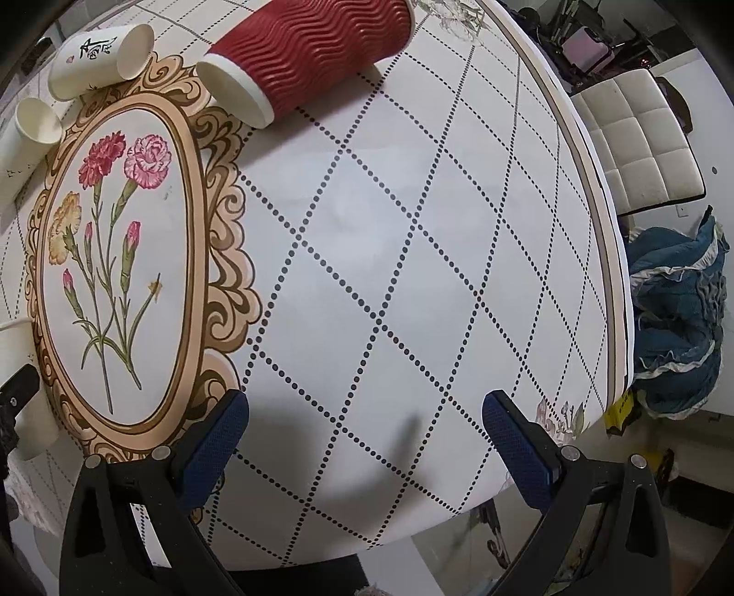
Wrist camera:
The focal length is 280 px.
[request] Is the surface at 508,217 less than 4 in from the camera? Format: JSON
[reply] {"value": false}
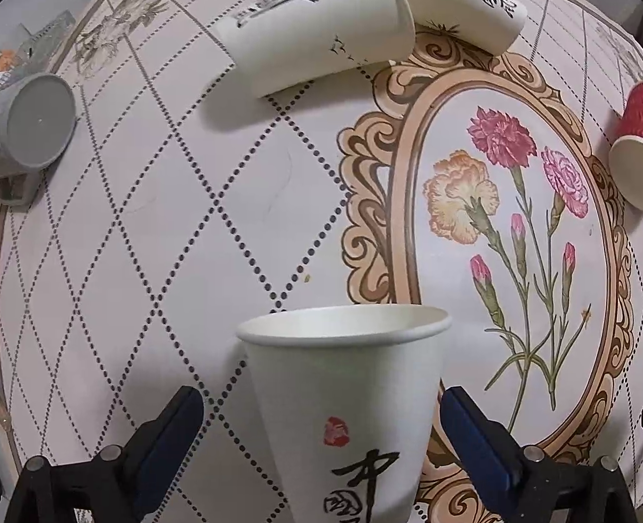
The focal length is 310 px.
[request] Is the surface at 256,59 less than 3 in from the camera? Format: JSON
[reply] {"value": false}
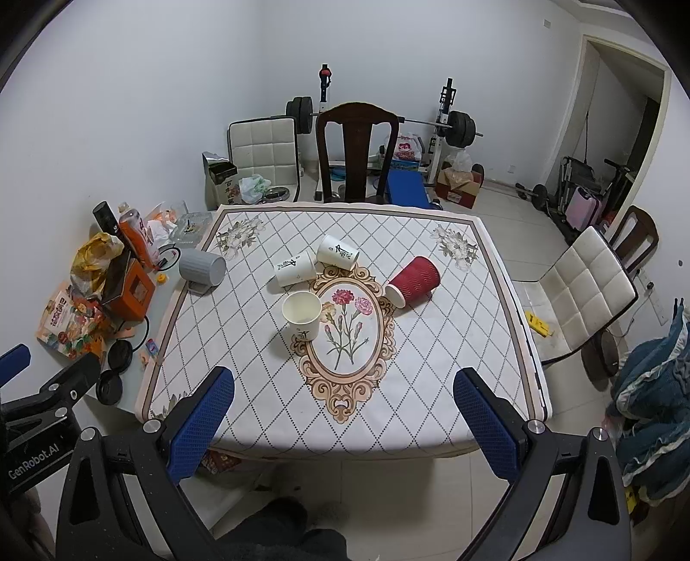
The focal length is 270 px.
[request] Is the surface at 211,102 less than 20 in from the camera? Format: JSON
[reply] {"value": false}
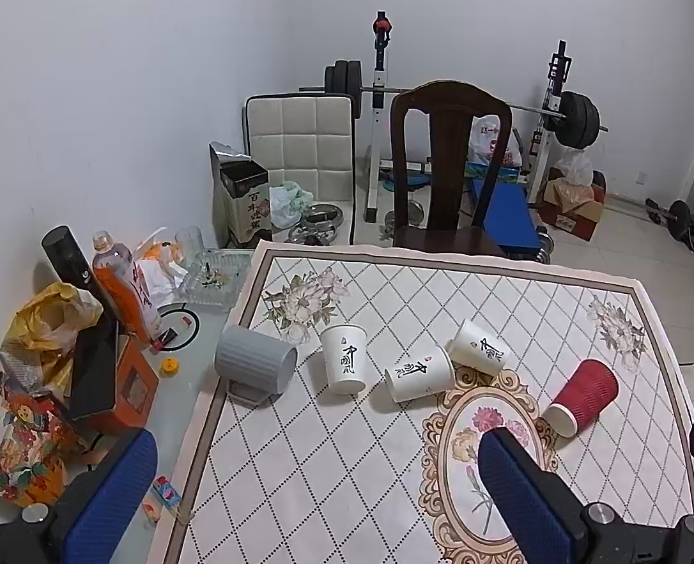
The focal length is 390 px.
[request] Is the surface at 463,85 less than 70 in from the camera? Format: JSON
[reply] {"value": true}
